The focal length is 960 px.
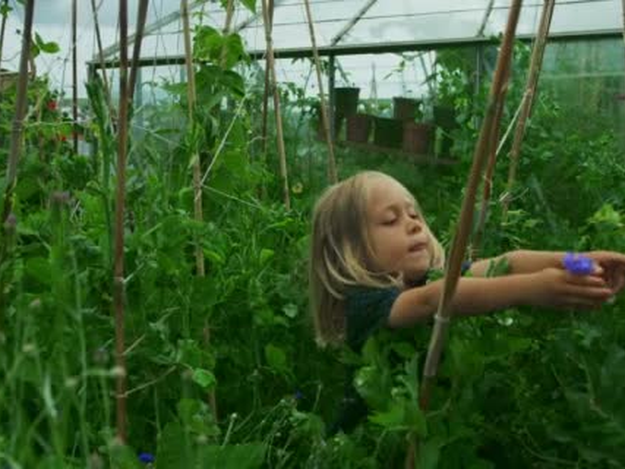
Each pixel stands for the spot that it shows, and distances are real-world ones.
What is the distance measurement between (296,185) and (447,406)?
262 centimetres

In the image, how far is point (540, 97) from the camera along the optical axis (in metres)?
3.92

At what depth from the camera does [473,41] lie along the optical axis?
17.2 ft

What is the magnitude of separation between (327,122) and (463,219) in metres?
1.83

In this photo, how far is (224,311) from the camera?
1.99m

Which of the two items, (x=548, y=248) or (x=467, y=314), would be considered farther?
(x=548, y=248)

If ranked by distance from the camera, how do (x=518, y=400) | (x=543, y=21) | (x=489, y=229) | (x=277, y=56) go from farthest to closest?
(x=277, y=56), (x=489, y=229), (x=543, y=21), (x=518, y=400)

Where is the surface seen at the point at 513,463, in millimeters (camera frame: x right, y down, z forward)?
(311, 355, 1487)

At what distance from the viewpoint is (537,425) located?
4.48 feet

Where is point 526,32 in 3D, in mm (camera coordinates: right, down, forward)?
(1171, -1103, 5256)

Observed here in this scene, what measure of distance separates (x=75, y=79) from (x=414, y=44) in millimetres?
3054

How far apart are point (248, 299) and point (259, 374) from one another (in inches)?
6.3

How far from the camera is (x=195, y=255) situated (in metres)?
1.92

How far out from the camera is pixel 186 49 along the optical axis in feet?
5.94

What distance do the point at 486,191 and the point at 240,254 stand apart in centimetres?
86

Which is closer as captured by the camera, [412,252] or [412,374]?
[412,374]

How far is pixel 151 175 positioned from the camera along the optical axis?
1.81 meters

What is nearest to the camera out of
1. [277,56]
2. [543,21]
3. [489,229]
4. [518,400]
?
[518,400]

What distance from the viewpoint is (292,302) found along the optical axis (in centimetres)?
203

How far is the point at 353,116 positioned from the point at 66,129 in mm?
3027

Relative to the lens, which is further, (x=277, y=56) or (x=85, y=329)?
(x=277, y=56)

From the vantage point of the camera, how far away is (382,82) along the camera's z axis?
5614 mm

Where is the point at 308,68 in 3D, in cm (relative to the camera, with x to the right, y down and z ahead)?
(-3, -102, 588)
